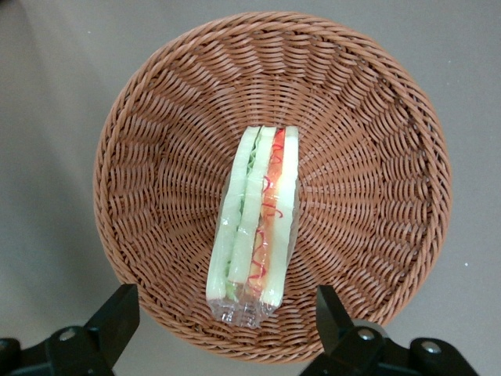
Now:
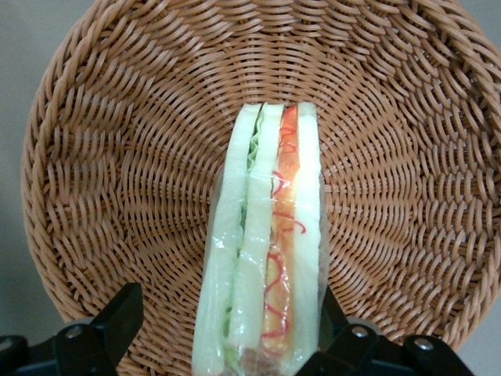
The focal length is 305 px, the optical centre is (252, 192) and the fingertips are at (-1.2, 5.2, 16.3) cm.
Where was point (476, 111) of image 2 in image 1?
[414, 135]
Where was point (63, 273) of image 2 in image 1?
[118, 244]
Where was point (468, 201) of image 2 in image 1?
[413, 201]
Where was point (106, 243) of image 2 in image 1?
[146, 225]
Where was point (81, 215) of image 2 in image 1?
[130, 204]
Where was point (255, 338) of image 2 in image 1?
[244, 277]
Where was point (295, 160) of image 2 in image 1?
[279, 169]
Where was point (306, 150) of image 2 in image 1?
[288, 161]
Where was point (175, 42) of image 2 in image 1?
[199, 82]
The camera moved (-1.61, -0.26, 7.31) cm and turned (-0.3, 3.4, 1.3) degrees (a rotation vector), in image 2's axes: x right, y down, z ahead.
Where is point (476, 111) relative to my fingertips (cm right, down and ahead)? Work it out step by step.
Same point in image 1: (414, 135)
Lens distortion: small
Without the rotation = (414, 135) rotated by (0.3, -3.4, -1.3) degrees = (390, 132)
Disparity in x = 390 - 476 = -86 px
Pixels from centre = 390 - 252 = 138 px
Depth = (focal length × move right - pixels from centre × move ahead) / disparity = (305 × (-1.61) - 138 × 7.31) / (-86) = (-491.05 - 1008.78) / (-86) = -1499.83 / (-86) = 17.4 cm
Right of the camera = (x - centre x) × depth / focal length = (476 - 252) × 17.4 / 305 = 12.8 cm
Down from the camera = (y - centre y) × depth / focal length = (111 - 192) × 17.4 / 305 = -4.6 cm
Offset = (right, down, depth) - fingertips = (12.8, -4.6, 17.4) - (-1.2, 5.2, 16.3) = (14.0, -9.8, 1.1) cm
Would the fingertips close on that exact spot? no
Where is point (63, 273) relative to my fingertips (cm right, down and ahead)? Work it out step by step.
Same point in image 1: (118, 244)
Lens distortion: small
Without the rotation = (118, 244) rotated by (0.3, -3.4, -1.3) degrees = (97, 247)
Disparity in x = 97 - 63 = 34 px
Pixels from centre = 97 - 252 = -155 px
Depth = (focal length × move right - pixels from centre × move ahead) / disparity = (305 × (-1.61) - (-155) × 7.31) / 34 = (-491.05 - (-1133.05)) / 34 = 642 / 34 = 18.9 cm
Right of the camera ≈ -11.9 cm
Down from the camera ≈ 5.1 cm
Offset = (right, down, depth) - fingertips = (-11.9, 5.1, 18.9) - (-1.2, 5.2, 16.3) = (-10.7, -0.1, 2.6) cm
Would the fingertips close on that exact spot? no
